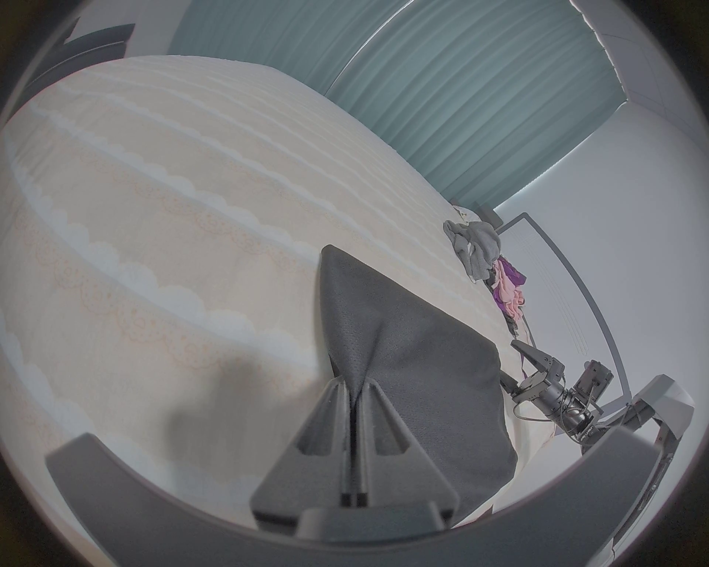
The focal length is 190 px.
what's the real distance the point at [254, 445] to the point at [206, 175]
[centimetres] Around 18.7 cm.
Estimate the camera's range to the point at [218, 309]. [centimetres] 8.8 cm or so.
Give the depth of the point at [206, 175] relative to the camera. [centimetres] That's 11.9 cm.
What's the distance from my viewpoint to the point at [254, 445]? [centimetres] 6.6 cm, roughly.
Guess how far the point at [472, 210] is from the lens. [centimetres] The depth is 160.8 cm.
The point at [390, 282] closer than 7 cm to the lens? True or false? false
